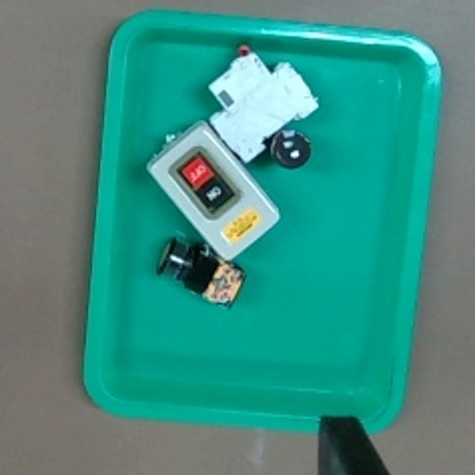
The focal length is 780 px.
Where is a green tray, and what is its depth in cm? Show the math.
Pixel: (311, 343)
Opposite edges: (243, 424), (279, 23)
Apparent size = √((279 - 243)² + (424 - 23)²) = 403 px
True size ≈ 32.6 cm
Distance = focal length × true size / apparent size = 780 × 32.6 / 403 = 63.1 cm
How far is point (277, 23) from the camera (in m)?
0.614
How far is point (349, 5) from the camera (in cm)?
63.0
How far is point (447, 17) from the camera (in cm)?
63.1
